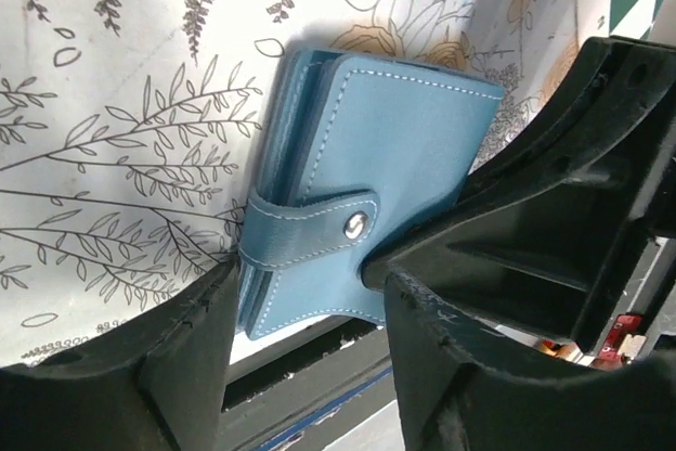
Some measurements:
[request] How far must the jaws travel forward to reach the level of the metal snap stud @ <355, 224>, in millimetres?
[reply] 15 mm
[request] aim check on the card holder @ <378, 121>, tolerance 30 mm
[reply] No
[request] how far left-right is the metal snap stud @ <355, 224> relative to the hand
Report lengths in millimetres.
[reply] Right: 16 mm
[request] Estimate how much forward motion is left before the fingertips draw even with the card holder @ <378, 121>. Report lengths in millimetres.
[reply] 23 mm
